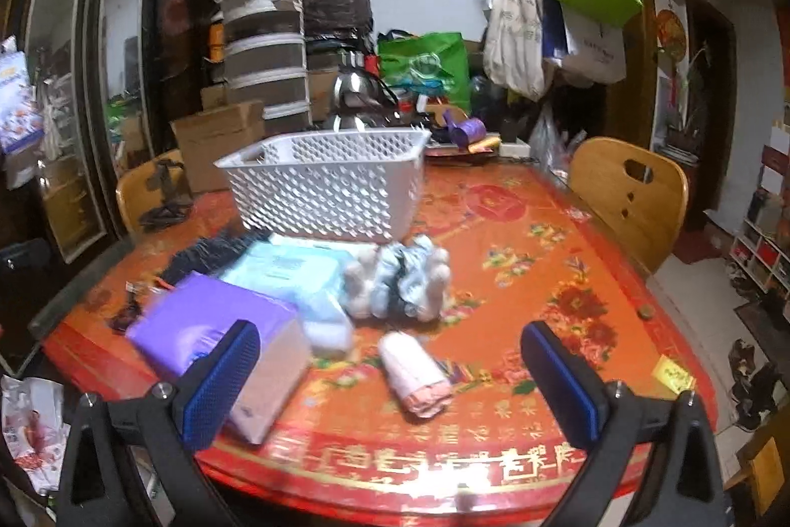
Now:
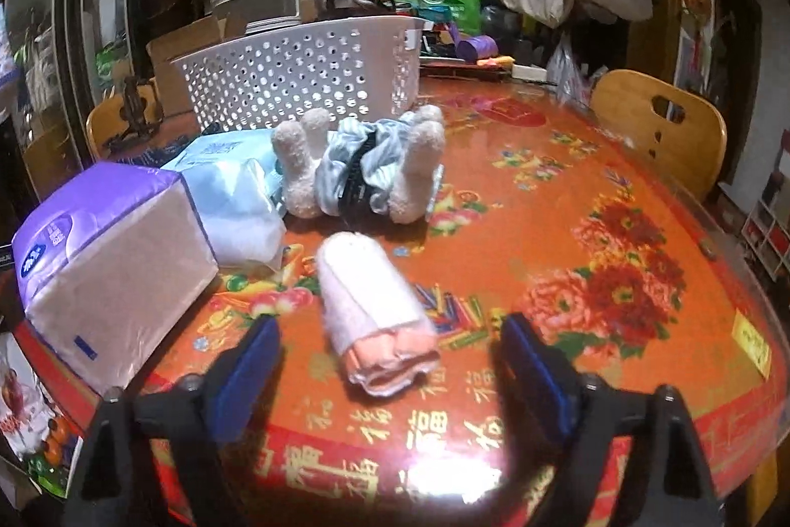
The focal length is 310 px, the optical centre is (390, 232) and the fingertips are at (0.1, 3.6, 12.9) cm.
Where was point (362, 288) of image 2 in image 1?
[411, 365]
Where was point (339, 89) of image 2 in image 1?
[368, 210]
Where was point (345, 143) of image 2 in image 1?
[387, 271]
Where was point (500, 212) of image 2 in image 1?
[486, 306]
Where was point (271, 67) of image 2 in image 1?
[312, 187]
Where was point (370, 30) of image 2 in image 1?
[391, 167]
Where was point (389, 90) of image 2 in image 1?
[406, 209]
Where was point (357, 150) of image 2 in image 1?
[394, 275]
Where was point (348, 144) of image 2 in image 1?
[388, 272]
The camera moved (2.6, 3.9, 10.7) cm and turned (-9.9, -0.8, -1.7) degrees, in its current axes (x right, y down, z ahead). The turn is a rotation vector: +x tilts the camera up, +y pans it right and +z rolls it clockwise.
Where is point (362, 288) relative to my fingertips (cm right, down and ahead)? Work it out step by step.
Match in image 1: (411, 365)
Lens distortion: small
Corrected for the turn = (411, 365) rotated by (9.9, 0.8, 1.7) degrees = (411, 306)
Disparity in x = 411 - 362 = 49 px
Pixels from centre = 411 - 390 = 21 px
Depth = (focal length × move right - pixels from centre × move ahead) / disparity = (310 × 2.6 - 21 × 10.7) / 49 = (806 - 224.7) / 49 = 581.3 / 49 = 11.9 cm
Right of the camera = (x - centre x) × depth / focal length = (362 - 390) × 11.9 / 310 = -1.1 cm
Down from the camera = (y - centre y) × depth / focal length = (288 - 232) × 11.9 / 310 = 2.1 cm
Offset = (right, down, depth) - fingertips = (-1.1, 2.1, 11.9) - (0.1, 3.6, 12.9) = (-1.2, -1.5, -1.0) cm
If I closed now, would that point be between the fingertips? maybe
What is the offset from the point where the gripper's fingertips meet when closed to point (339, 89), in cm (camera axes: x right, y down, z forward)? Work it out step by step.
Match in image 1: (368, 210)
Lens distortion: too large to triangulate
Depth ≈ 25.6 cm
Right of the camera ≈ -4.5 cm
Down from the camera ≈ -12.9 cm
Offset = (right, down, depth) - fingertips = (-4.5, -12.9, 25.6) - (0.1, 3.6, 12.9) = (-4.6, -16.5, 12.7) cm
If I closed now, would that point be between the fingertips? no
